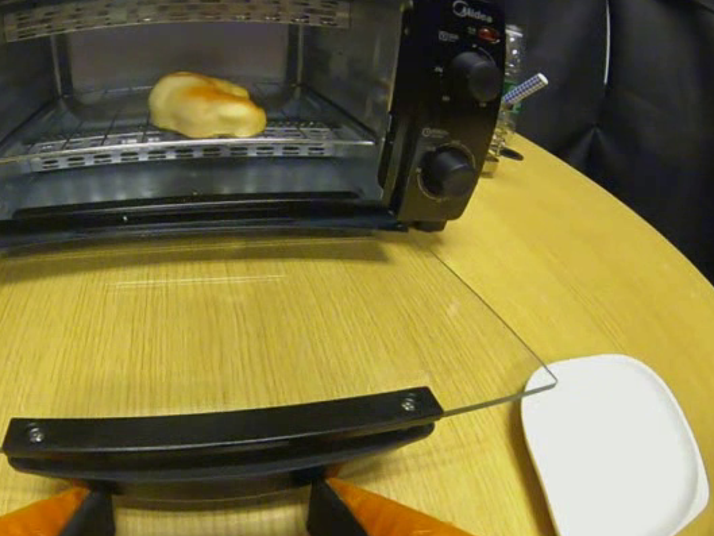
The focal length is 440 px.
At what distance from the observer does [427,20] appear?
194mm

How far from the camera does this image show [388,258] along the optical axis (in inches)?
10.82

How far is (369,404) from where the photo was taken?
0.131 m

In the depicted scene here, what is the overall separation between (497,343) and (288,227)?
0.143 metres

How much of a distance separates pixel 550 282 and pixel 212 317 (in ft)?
0.776

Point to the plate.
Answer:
(613,457)

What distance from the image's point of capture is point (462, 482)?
154 mm

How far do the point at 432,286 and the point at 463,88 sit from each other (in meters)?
0.132

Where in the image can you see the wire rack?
[115, 147]

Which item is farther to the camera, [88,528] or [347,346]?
[347,346]

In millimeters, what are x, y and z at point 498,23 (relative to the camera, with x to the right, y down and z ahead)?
(95, -156, 202)

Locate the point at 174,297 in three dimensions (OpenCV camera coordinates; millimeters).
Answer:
(-93, 17, 206)

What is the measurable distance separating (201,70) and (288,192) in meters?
0.224

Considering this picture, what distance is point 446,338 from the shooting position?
0.224m

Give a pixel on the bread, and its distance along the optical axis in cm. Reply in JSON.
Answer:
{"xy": [205, 105], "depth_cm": 20.8}

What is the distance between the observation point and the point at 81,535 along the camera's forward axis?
7.8cm

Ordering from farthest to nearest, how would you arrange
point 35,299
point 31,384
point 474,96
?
point 474,96 → point 35,299 → point 31,384

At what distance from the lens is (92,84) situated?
32.3 cm

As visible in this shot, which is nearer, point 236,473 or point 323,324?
point 236,473

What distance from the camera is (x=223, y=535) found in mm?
118
